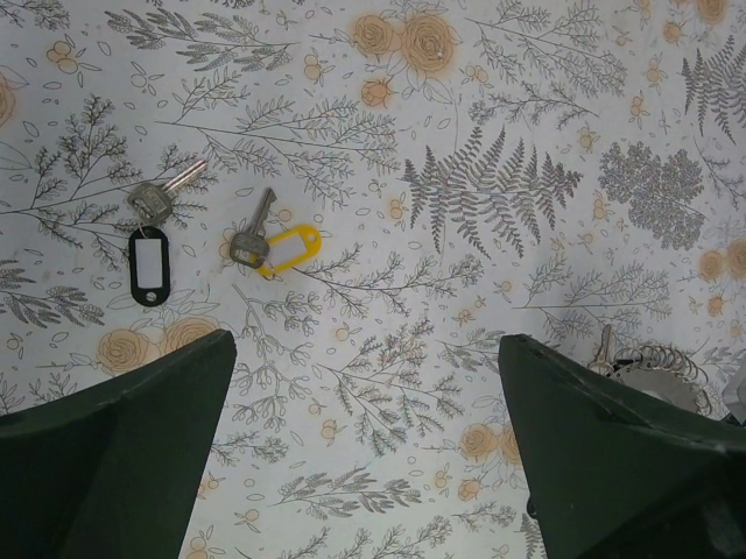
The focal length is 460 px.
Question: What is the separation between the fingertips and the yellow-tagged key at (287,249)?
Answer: 164 mm

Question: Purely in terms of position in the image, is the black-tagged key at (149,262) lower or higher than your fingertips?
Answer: higher

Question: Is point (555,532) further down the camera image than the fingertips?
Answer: yes

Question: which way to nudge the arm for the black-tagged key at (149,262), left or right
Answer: left

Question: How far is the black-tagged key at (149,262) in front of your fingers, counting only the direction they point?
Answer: 104 mm

